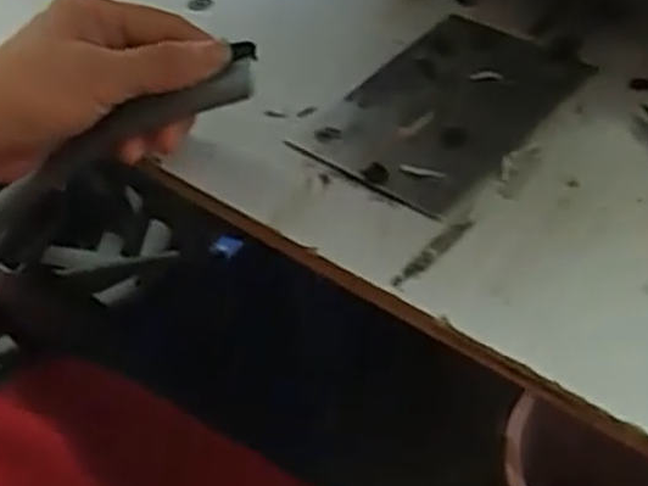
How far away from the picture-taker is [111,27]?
0.422 meters

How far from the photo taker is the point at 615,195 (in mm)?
395

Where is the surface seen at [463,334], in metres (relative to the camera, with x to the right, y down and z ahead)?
(0.055, 0.036, 0.354)

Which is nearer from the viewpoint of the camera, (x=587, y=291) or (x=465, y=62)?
(x=587, y=291)

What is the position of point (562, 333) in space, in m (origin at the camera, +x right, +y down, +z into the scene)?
(0.093, 0.035, 0.346)

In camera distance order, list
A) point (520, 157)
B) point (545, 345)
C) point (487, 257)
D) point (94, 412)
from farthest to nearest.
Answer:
point (94, 412), point (520, 157), point (487, 257), point (545, 345)

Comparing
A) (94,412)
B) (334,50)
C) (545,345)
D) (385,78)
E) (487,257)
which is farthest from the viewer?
(334,50)

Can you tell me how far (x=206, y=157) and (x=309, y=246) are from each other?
0.298ft

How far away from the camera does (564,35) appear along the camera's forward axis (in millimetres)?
486

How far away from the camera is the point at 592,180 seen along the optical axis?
40.9 cm

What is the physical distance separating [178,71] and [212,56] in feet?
0.056

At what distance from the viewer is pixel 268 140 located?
0.454m

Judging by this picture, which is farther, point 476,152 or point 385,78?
point 385,78

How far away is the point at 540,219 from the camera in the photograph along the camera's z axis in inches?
15.40

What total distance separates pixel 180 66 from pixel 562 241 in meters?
0.190

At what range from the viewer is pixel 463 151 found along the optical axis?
0.427 m

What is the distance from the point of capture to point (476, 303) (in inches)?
14.25

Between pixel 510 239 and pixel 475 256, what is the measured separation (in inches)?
0.70

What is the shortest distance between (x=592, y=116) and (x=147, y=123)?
21.6 centimetres

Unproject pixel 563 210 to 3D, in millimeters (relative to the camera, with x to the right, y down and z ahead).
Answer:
(107, -15, 394)

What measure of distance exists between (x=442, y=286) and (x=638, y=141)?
0.132m

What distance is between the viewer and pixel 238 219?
0.419 metres

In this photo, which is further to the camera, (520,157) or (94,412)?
(94,412)
